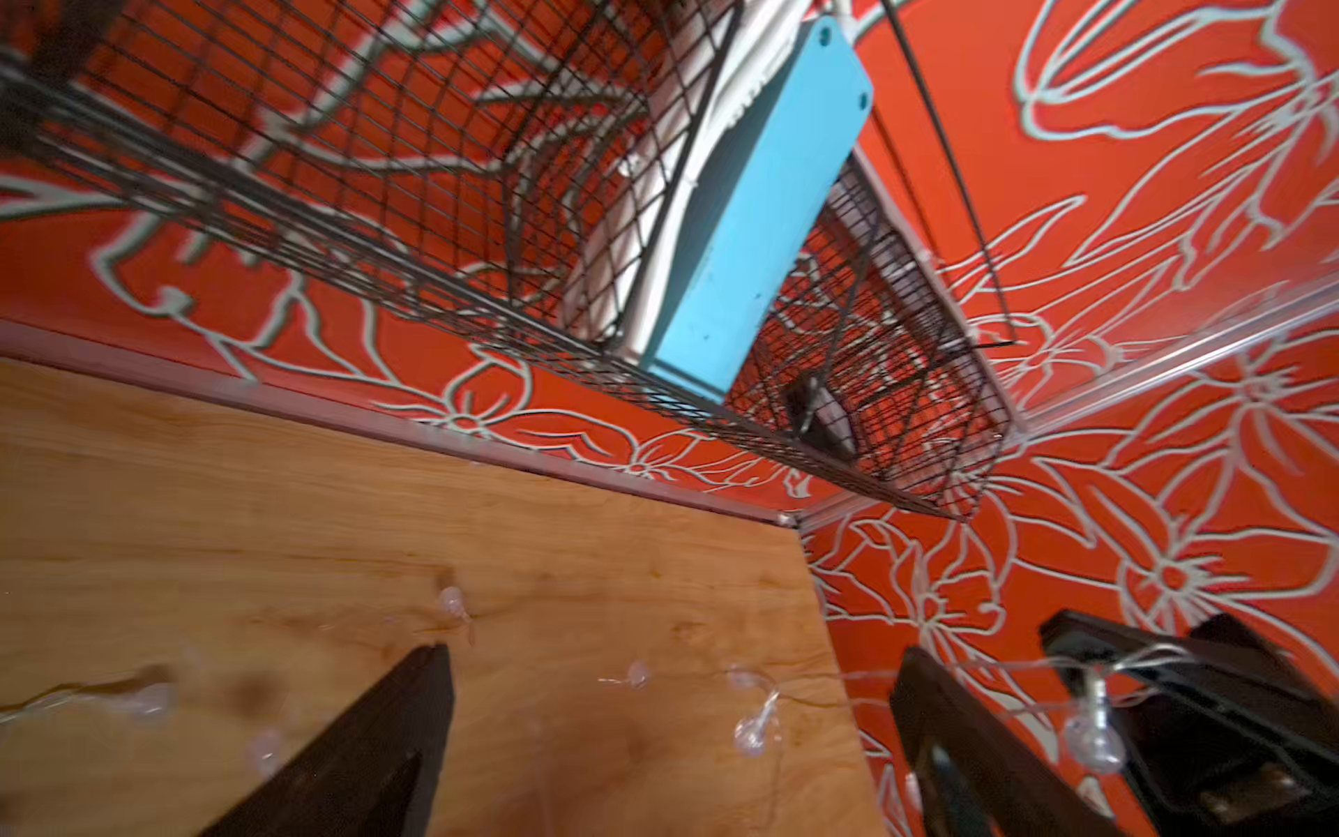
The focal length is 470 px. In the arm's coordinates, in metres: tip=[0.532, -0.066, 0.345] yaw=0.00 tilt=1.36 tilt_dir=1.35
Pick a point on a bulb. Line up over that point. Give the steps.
Bulb: at (1095, 745)
Where the gripper would land: (251, 828)
Offset right in the image ≈ 0.181 m
Offset up in the image ≈ 0.009 m
Image right, in the arm's axes = (cos(yaw), sin(yaw)) = (cos(0.00), sin(0.00)) = (1.000, 0.000)
Image up, in the arm's axes = (-sin(yaw), cos(yaw)) = (0.000, 1.000)
Move = offset right × image right + offset up × image up = 0.181 × (1.000, 0.000) + 0.009 × (0.000, 1.000) = (0.181, 0.009) m
Target = tip + move = (0.532, -0.066) + (0.181, 0.009) = (0.713, -0.057) m
Length of the move = √(0.181² + 0.009²) = 0.181 m
Lined up before moving (within 0.02 m)? 0.181 ≥ 0.02, so no
